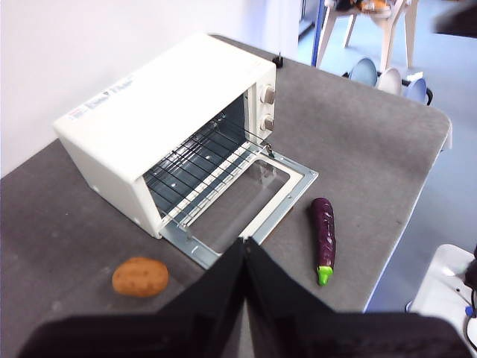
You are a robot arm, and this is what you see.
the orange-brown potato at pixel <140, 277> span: 94 millimeters
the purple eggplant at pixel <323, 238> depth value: 605 millimeters
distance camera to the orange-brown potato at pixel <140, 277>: 552 millimeters
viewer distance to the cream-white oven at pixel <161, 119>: 552 millimeters
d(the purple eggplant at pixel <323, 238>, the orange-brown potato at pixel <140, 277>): 319 millimeters
